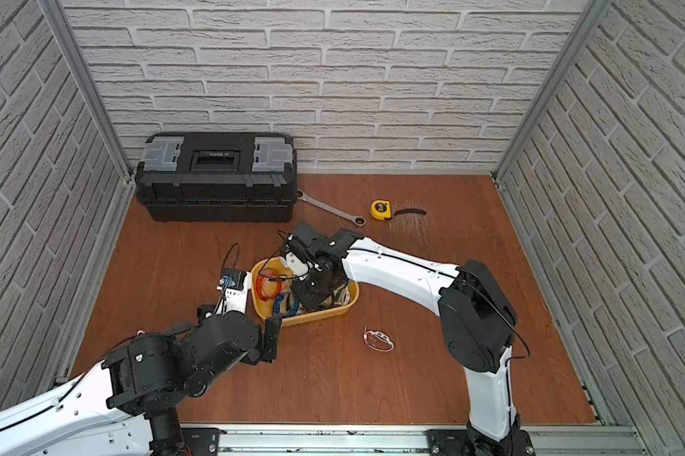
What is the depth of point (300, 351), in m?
0.888
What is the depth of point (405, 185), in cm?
120.8
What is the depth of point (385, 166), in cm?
126.3
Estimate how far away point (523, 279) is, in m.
1.007
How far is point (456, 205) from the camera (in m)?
1.153
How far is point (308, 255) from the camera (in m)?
0.721
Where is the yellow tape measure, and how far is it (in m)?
(380, 209), 1.109 m
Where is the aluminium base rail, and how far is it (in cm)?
(620, 453), 77.1 cm
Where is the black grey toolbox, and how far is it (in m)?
(224, 176), 0.976 m
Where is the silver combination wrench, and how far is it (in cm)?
(359, 221), 111.0 cm
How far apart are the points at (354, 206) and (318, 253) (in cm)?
50.3
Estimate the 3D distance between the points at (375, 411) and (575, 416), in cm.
40.9
